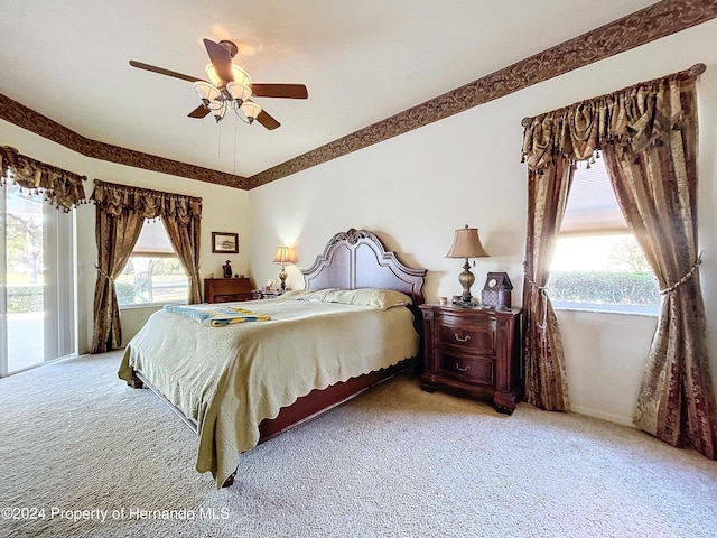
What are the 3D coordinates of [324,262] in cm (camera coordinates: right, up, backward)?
(-49, 9, -441)

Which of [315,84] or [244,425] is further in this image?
[315,84]

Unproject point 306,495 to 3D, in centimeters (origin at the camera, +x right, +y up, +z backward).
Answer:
(-27, -118, -160)

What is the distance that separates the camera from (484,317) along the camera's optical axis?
256 centimetres

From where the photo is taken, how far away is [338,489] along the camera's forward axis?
1.64 meters

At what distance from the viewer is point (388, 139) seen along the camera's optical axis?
147 inches

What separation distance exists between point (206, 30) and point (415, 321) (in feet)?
10.1

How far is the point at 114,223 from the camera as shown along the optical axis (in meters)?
4.39

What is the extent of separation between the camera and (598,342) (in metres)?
2.38

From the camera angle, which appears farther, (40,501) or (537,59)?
(537,59)

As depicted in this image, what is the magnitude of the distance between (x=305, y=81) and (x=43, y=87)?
2.52 meters

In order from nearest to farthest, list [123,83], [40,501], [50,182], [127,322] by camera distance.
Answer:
[40,501] < [123,83] < [50,182] < [127,322]

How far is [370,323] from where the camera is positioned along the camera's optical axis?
2.72 meters

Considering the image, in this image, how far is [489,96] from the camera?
2.93 m

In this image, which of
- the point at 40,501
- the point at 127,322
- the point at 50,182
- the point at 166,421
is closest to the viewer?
the point at 40,501

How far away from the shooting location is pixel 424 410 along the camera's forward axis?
2.52 meters

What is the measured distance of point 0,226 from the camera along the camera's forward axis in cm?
321

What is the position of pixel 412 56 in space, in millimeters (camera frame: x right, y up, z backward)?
(457, 1784, -2578)

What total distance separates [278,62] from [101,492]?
10.4 feet

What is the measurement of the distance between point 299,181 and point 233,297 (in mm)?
2389

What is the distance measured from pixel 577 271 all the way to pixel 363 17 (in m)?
2.57

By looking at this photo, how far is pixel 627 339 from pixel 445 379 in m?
1.40

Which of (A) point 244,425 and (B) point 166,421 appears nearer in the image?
(A) point 244,425
